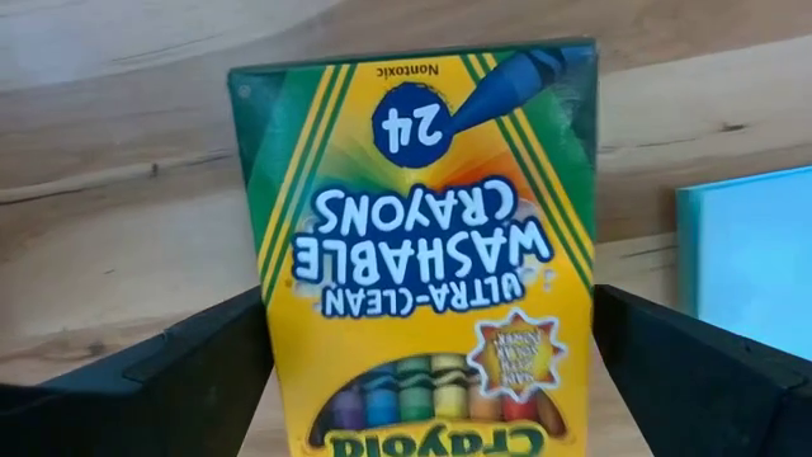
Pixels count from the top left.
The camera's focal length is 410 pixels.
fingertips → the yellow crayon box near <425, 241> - 0.029 meters
